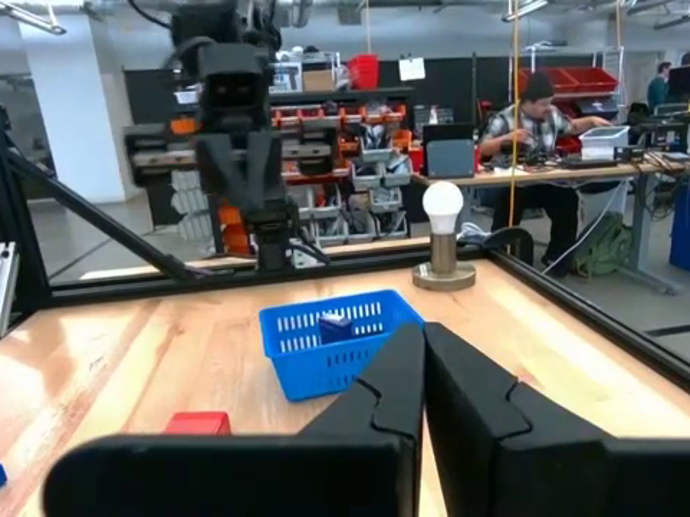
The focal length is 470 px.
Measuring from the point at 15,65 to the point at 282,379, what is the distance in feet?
19.06

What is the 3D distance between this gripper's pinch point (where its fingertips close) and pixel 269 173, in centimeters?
32.8

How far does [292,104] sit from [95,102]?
3519 mm

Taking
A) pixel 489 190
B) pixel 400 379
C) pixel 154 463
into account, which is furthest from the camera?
pixel 489 190

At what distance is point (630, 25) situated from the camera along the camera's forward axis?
4.64 meters

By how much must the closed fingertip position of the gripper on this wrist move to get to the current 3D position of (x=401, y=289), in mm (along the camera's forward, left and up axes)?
(582, -69, -27)

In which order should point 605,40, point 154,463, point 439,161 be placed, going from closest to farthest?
point 154,463
point 439,161
point 605,40

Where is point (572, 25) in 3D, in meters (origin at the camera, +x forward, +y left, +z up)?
(4.690, -2.408, 2.466)

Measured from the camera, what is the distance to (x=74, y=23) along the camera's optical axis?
4711 millimetres

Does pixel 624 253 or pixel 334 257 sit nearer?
pixel 334 257

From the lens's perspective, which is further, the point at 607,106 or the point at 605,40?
the point at 605,40

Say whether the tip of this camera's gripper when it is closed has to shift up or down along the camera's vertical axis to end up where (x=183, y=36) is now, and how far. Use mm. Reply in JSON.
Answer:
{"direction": "up", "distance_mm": 215}

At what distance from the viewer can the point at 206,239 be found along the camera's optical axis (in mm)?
2882

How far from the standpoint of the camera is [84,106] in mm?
4885

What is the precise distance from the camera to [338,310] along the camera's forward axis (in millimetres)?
525

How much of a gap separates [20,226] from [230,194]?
1.582 feet

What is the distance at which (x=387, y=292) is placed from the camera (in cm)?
53.2

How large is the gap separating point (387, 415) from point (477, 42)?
17.759ft

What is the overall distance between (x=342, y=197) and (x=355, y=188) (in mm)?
109

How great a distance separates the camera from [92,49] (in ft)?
15.65

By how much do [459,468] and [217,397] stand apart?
425mm

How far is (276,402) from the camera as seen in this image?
0.44 metres

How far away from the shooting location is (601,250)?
288.5 cm

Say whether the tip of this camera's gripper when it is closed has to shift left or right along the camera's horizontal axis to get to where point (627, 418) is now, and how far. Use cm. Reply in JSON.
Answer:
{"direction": "right", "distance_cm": 22.0}

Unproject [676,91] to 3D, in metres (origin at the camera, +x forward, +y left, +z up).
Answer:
(4.206, -3.195, 1.616)

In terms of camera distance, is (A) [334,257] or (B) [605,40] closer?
(A) [334,257]

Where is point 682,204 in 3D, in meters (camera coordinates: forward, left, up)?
(2.849, -2.203, 0.353)
